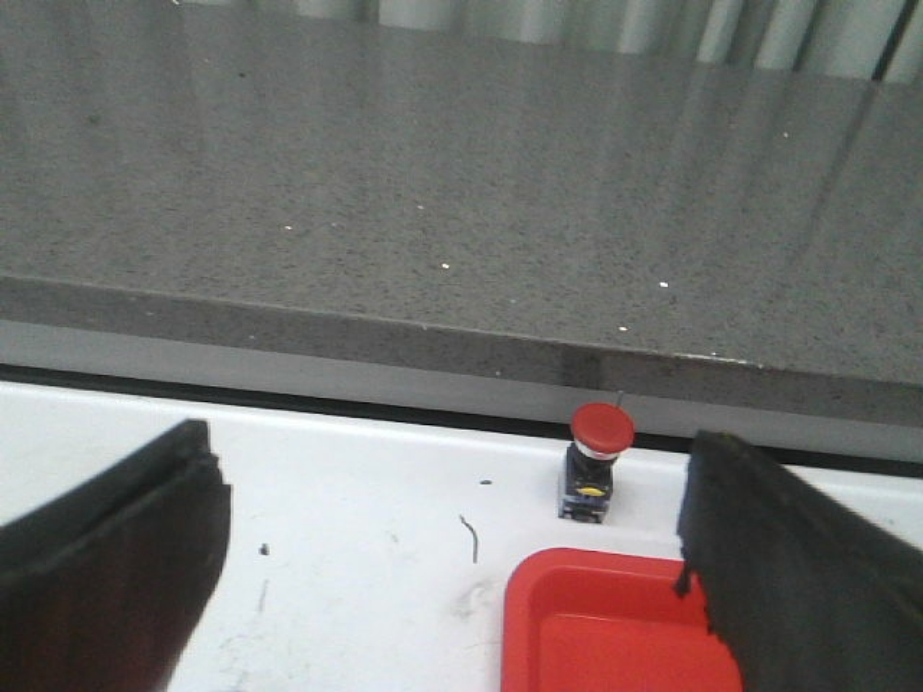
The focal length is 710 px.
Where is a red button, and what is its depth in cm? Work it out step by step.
Position in the image: (600, 426)
Edges: (571, 428), (633, 428)
Span in the image = 633 - 571 = 62 px
Actual span ≈ 3.8 cm
Depth = focal length · actual span / span in the image = 710 · 3.8 / 62 = 43.5 cm
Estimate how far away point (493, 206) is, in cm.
60.1
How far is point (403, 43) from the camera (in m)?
0.947
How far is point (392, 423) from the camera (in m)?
0.522
